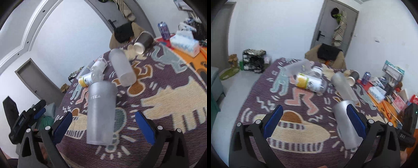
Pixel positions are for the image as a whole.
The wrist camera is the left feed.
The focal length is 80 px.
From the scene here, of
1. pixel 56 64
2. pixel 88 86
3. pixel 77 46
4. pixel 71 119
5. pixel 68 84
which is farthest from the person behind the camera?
pixel 68 84

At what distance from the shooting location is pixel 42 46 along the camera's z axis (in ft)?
5.346

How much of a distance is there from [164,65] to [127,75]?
0.487 feet

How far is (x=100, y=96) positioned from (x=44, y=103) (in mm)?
146

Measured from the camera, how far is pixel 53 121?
1269 millimetres

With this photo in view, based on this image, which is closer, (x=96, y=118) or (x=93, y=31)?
(x=96, y=118)

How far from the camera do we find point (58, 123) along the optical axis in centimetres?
7.8

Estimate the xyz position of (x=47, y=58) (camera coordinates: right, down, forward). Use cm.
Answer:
(-177.7, -96.6, 193.1)

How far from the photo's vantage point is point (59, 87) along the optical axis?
2.742 m

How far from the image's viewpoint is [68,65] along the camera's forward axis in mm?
2092

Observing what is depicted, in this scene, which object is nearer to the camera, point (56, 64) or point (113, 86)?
point (113, 86)

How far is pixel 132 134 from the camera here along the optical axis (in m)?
0.145

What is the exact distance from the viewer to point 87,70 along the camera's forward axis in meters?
0.491

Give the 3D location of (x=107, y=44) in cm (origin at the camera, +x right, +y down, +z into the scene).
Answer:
(9.0, -99.9, 157.6)

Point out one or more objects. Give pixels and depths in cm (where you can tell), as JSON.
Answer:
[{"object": "blue can", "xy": [163, 30]}, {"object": "frosted translucent cup", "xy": [101, 113], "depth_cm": 16.6}, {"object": "tissue box", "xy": [185, 44]}, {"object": "dark paper cup", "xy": [143, 40], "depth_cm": 30.9}, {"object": "patterned purple cloth", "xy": [161, 106], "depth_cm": 14.2}, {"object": "white lid", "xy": [97, 75], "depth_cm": 35.0}]

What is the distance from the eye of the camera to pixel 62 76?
7.834 ft

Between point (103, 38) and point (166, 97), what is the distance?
1.762 meters

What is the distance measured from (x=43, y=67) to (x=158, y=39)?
3083mm
